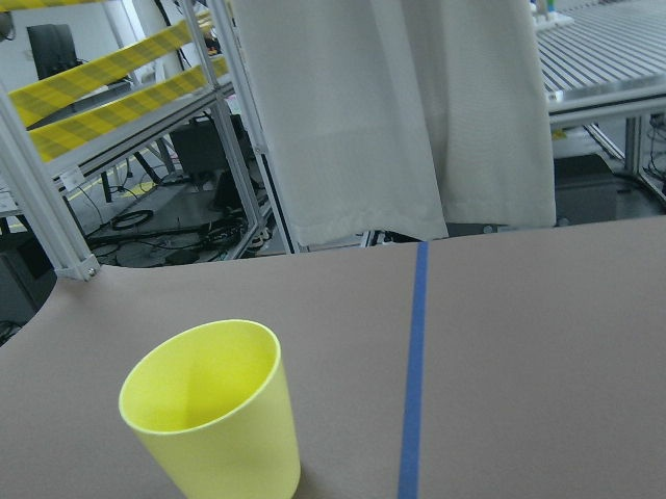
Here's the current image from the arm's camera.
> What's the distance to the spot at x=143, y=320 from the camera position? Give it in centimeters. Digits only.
46.1
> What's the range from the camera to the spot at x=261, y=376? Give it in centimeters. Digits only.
26.1
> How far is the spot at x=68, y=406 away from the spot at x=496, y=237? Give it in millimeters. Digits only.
390
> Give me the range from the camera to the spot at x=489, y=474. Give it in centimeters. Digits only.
24.5
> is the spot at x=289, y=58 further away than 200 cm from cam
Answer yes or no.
no
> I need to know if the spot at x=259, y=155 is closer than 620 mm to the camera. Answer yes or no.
no
